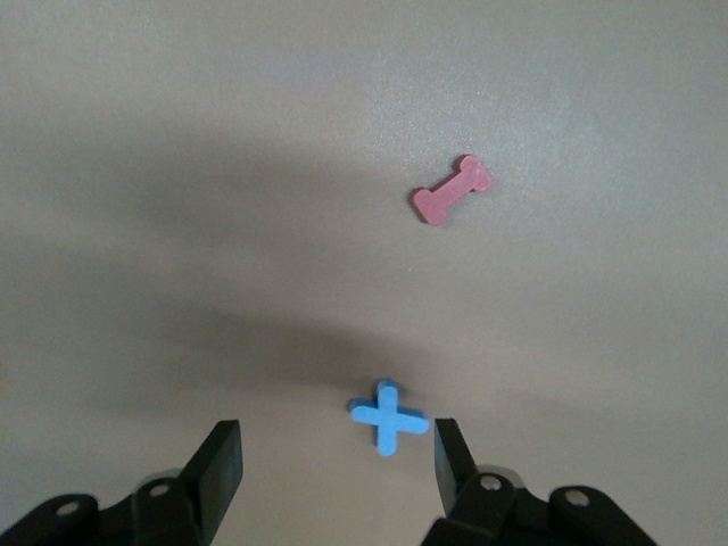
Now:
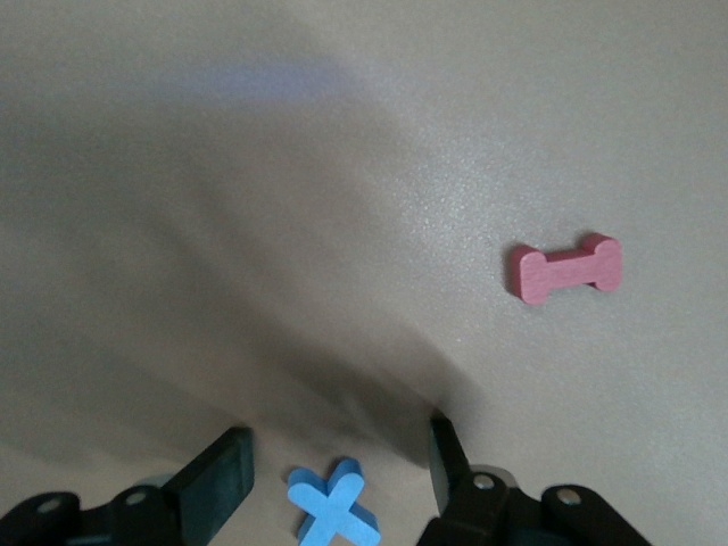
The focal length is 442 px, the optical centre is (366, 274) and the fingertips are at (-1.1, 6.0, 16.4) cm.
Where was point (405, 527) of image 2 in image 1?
[444, 409]
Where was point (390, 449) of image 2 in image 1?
[406, 362]
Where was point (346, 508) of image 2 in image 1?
[394, 411]
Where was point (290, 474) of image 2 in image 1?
[350, 405]
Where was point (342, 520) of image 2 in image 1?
[397, 420]
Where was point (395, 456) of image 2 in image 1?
[411, 366]
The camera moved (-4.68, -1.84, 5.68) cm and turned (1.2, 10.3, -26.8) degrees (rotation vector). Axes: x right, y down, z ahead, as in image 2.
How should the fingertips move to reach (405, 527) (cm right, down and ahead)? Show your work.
Same point in image 1: (444, 409)
Lens distortion: small
Without the rotation = (444, 409) rotated by (-1.2, -10.3, 26.8) degrees = (295, 421)
Parallax in x = 295 - 405 = -110 px
Pixels from centre = 295 - 366 = -71 px
Depth = (focal length * move right - pixels from centre * move ahead) / parallax = (442 * (-4.68) - (-71) * 5.68) / (-110) = (-2068.56 - (-403.28)) / (-110) = -1665.28 / (-110) = 15.1 cm
Right of the camera = (x - centre x) * depth / focal length = (405 - 366) * 15.1 / 442 = 1.3 cm
Down from the camera = (y - centre y) * depth / focal length = (527 - 274) * 15.1 / 442 = 8.6 cm
From the fingertips = (right, down, depth) - fingertips = (1.3, 8.6, 15.1) - (-1.1, 6.0, 16.4) = (2.4, 2.6, -1.3) cm
Between the fingers? no
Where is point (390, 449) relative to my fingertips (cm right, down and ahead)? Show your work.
Same point in image 1: (406, 362)
Lens distortion: small
Without the rotation = (406, 362) rotated by (-1.2, -10.3, 26.8) degrees = (282, 362)
Parallax in x = 282 - 390 = -108 px
Pixels from centre = 282 - 366 = -84 px
Depth = (focal length * move right - pixels from centre * move ahead) / parallax = (442 * (-4.68) - (-84) * 5.68) / (-108) = (-2068.56 - (-477.12)) / (-108) = -1591.44 / (-108) = 14.7 cm
Right of the camera = (x - centre x) * depth / focal length = (390 - 366) * 14.7 / 442 = 0.8 cm
Down from the camera = (y - centre y) * depth / focal length = (449 - 274) * 14.7 / 442 = 5.8 cm
From the fingertips = (right, down, depth) - fingertips = (0.8, 5.8, 14.7) - (-1.1, 6.0, 16.4) = (1.9, -0.2, -1.7) cm
Between the fingers? yes
